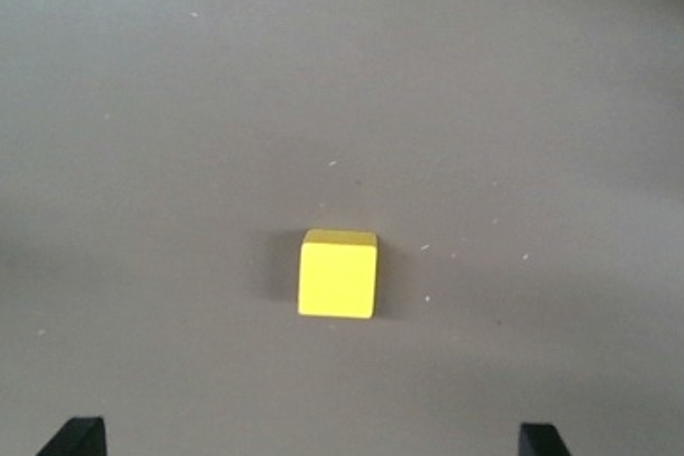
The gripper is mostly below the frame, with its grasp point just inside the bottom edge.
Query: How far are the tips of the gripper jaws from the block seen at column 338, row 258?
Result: 29.8 cm
